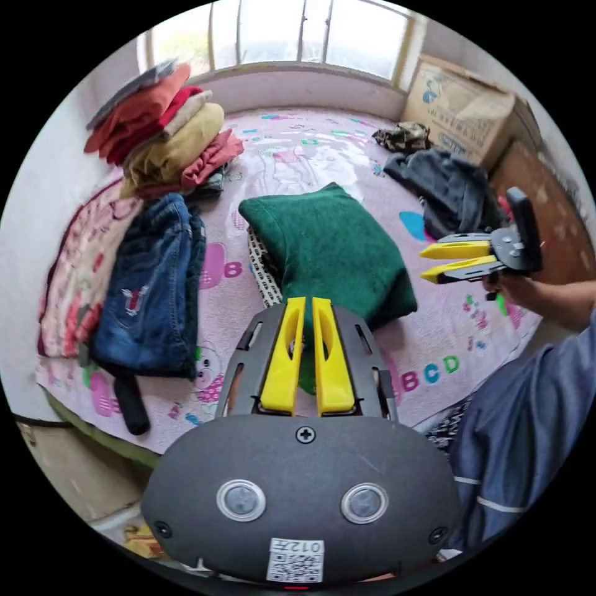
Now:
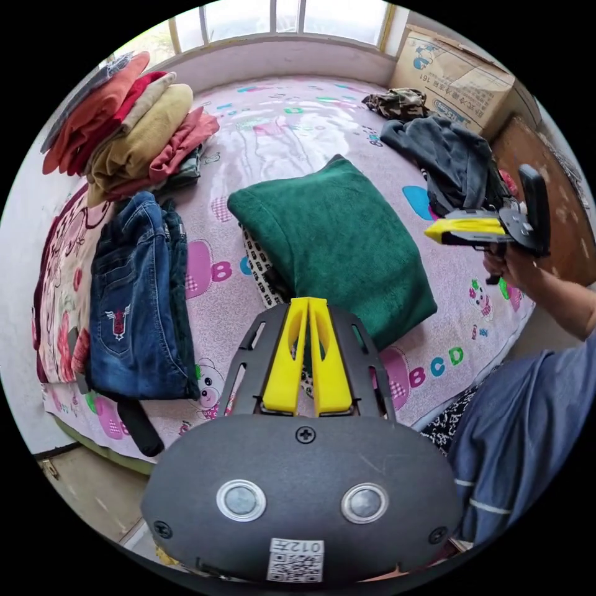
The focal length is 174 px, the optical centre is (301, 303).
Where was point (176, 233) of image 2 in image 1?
[197, 234]
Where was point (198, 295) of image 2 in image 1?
[210, 287]
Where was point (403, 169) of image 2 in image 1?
[402, 197]
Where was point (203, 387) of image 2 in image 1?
[201, 368]
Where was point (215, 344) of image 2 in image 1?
[218, 330]
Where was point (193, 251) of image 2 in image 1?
[210, 251]
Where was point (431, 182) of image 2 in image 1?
[428, 208]
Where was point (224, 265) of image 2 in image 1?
[236, 265]
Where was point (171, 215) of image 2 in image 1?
[195, 218]
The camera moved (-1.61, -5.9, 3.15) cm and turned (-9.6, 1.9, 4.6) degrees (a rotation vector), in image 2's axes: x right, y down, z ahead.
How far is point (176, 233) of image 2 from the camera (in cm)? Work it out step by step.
Same point in image 1: (197, 234)
Lens distortion: too large to triangulate
Depth by eye ≈ 30.1 cm
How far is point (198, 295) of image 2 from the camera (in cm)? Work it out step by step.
Same point in image 1: (210, 287)
Lens distortion: too large to triangulate
Depth by eye ≈ 29.7 cm
